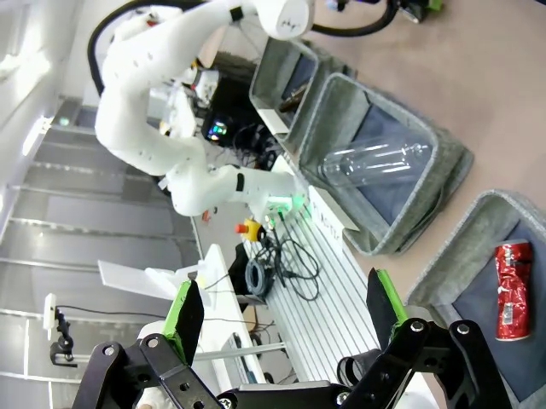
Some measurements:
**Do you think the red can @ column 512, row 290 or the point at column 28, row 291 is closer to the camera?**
the red can @ column 512, row 290

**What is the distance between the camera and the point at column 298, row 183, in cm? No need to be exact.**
102 cm

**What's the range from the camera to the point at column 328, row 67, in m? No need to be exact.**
0.61 m

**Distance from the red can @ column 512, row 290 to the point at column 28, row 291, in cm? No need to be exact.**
379 cm

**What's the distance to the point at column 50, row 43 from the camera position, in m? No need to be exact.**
3.50 m

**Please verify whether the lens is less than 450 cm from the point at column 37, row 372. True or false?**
true

